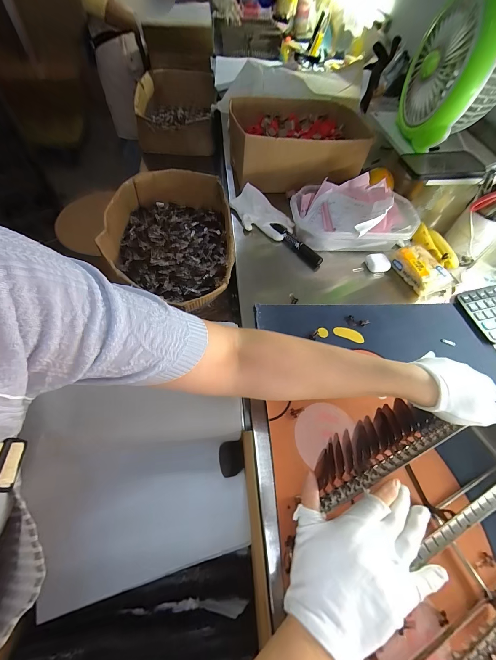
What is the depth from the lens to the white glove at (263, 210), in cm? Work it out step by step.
Opposite edges: (235, 197), (282, 241)
Real span across the line of sight ~ 14.8 cm
Span in pixels = sqrt((282 - 235)**2 + (241 - 197)**2) = 64 px
Focal length ~ 270 px
Depth = focal length * real span / span in pixels = 270 * 14.8 / 64 = 62.4 cm
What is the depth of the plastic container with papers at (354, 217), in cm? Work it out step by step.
Opposite edges: (294, 230), (413, 206)
Real span across the line of sight ~ 26.9 cm
Span in pixels = sqrt((413 - 294)**2 + (230 - 206)**2) = 121 px
Depth = focal length * real span / span in pixels = 270 * 26.9 / 121 = 60.0 cm
